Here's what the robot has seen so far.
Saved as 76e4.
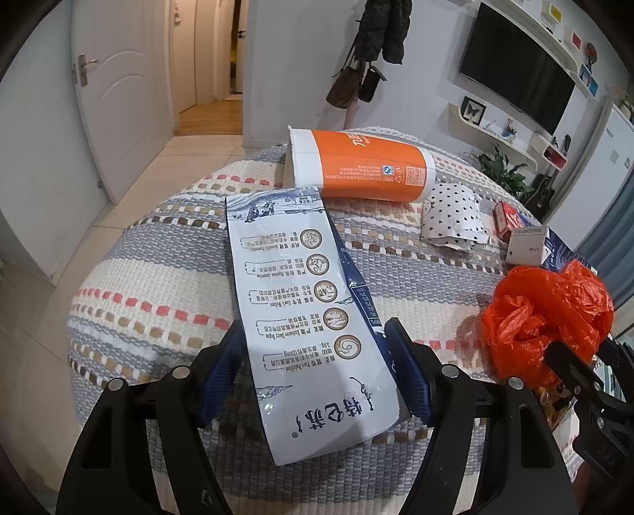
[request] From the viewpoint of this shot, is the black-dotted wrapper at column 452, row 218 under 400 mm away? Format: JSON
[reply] {"answer": true}
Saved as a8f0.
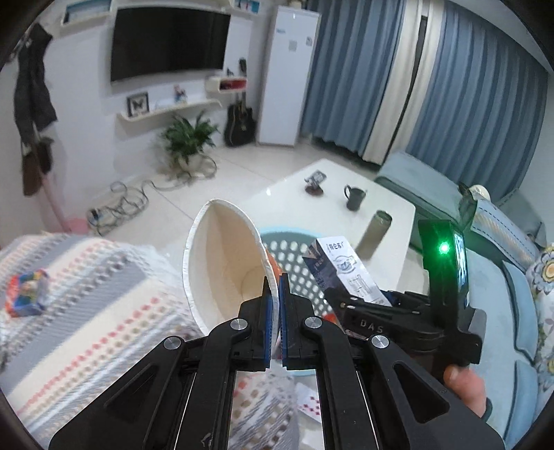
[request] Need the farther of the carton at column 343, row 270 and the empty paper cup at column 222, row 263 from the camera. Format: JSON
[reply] {"answer": "carton"}
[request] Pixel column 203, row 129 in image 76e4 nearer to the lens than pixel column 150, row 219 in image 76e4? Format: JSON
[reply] {"answer": false}
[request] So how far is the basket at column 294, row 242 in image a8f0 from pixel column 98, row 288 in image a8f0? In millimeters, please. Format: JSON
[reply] {"answer_mm": 350}
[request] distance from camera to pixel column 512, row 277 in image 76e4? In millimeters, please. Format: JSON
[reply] {"answer_mm": 126}
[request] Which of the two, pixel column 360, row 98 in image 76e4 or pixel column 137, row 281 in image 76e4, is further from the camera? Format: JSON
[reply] {"answer": "pixel column 360, row 98 in image 76e4"}
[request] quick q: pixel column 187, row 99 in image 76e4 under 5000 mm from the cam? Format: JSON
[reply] {"answer": true}
